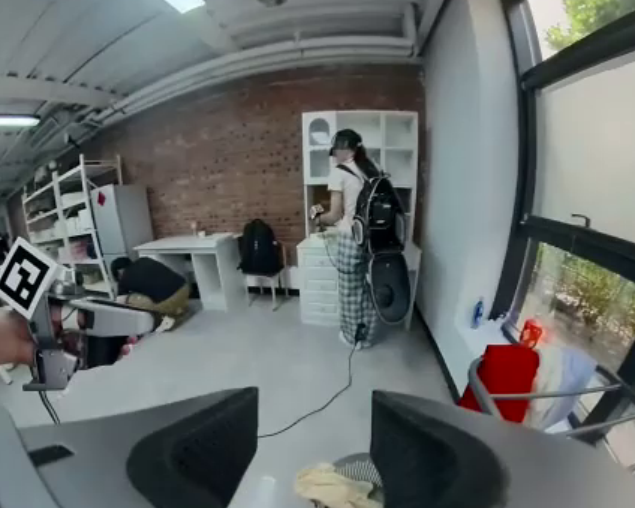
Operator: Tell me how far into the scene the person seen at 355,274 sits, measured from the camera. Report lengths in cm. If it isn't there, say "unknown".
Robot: 149
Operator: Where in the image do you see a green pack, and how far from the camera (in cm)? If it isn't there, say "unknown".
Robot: unknown
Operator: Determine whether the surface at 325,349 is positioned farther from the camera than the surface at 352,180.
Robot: Yes
